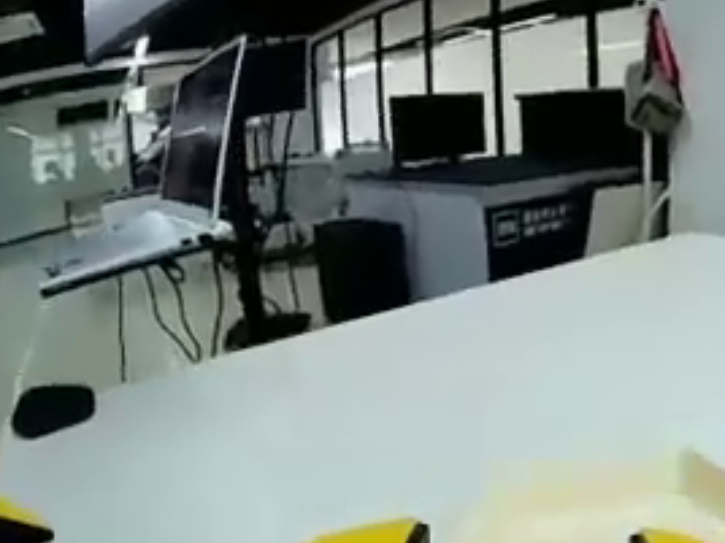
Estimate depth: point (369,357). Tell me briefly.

Relative to the camera, point (369,357) sits at a depth of 0.611 meters.

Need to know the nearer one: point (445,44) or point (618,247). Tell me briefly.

Measured from the camera, the closer of point (445,44) and point (618,247) is point (618,247).

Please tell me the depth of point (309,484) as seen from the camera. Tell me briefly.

Point (309,484) lies at roughly 0.391 meters from the camera.

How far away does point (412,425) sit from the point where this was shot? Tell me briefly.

The estimated depth of point (412,425) from the camera is 0.456 meters.

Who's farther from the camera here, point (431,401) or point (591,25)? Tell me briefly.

Comparing how far point (431,401) and point (591,25) are from the camera, the farther is point (591,25).

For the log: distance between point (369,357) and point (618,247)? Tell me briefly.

The direct distance between point (369,357) and point (618,247) works out to 2.236 meters.

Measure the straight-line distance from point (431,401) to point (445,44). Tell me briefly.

From point (431,401) to point (445,44) it is 4.712 meters.

